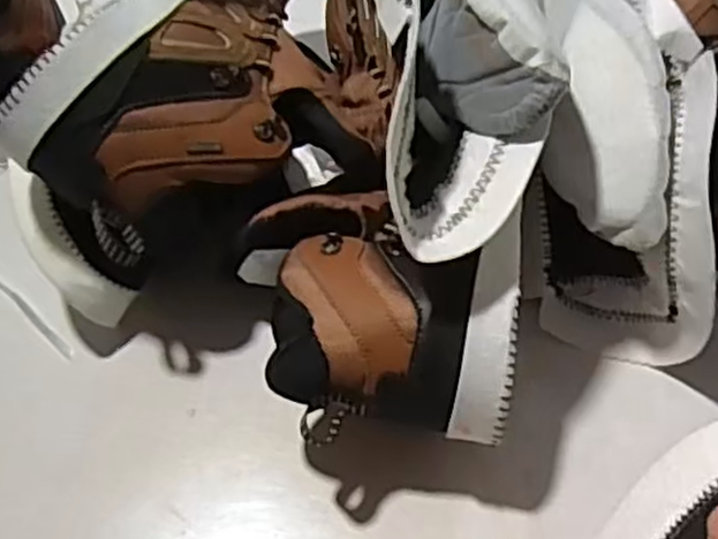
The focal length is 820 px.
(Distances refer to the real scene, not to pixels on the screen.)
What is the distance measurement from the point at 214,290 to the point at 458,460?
0.575 feet

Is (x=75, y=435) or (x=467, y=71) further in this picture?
(x=75, y=435)

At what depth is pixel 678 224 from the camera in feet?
1.327

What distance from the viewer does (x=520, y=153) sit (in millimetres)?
382

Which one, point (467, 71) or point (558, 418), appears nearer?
point (467, 71)

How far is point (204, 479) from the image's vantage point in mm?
449

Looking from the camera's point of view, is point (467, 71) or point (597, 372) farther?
point (597, 372)

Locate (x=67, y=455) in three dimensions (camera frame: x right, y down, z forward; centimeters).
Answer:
(-16.3, 10.3, 46.5)

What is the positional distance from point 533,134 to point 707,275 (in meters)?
0.108

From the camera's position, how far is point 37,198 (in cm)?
48.3

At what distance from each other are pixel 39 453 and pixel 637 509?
1.052 ft

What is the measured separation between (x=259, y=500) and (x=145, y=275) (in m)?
0.157

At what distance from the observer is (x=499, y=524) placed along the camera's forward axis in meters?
0.420

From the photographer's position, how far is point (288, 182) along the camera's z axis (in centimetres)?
49.1

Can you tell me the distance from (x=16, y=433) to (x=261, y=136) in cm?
22.1

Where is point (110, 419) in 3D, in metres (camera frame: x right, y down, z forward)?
(-0.143, 0.085, 0.476)

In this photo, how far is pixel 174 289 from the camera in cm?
50.3

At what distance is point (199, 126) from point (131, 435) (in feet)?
0.587

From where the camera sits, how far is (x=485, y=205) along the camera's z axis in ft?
1.238

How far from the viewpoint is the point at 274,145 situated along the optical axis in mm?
456

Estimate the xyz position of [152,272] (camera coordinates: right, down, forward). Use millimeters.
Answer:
(-127, 1, 506)
